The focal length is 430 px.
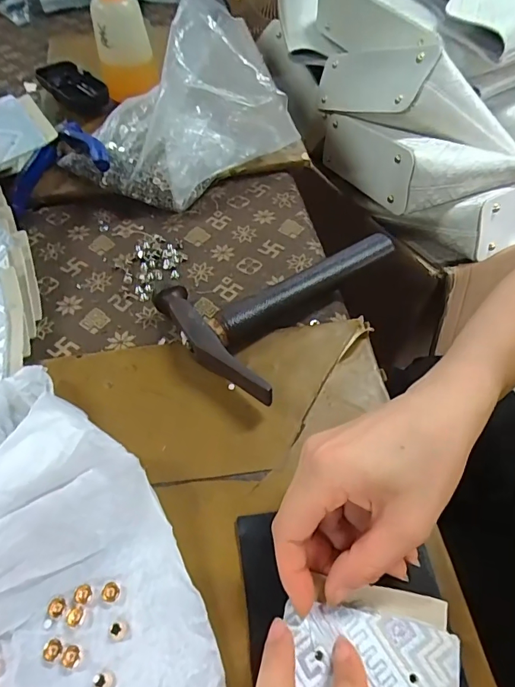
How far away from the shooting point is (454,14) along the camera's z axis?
62.0 cm

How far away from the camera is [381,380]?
32.4cm

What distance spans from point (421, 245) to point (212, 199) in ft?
1.260

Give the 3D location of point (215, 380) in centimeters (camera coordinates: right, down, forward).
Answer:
(-3.2, 2.8, 32.4)

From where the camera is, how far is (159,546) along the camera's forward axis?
25.0 centimetres

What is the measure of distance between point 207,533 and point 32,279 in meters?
0.263

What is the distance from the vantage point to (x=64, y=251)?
41.6 cm

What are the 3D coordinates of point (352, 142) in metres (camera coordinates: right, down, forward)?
(0.155, -0.326, 0.698)

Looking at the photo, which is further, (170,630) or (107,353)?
(107,353)

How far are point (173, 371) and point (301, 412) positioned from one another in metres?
0.104

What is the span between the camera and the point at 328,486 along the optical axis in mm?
208

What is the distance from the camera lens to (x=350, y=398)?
0.315 metres

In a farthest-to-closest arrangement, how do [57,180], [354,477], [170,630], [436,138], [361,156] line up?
[361,156]
[436,138]
[57,180]
[170,630]
[354,477]

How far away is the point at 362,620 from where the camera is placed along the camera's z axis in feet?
0.736

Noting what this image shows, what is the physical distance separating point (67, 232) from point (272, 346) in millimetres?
250

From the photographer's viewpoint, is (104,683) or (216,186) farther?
(216,186)

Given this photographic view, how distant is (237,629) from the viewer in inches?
9.05

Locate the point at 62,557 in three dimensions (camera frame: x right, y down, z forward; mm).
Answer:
(-112, 124, 246)

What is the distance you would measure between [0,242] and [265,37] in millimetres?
829

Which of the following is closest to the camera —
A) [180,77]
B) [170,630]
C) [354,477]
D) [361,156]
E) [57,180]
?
[354,477]

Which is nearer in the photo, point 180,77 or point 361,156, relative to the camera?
point 180,77

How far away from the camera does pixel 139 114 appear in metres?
0.464

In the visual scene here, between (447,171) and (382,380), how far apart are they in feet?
1.247
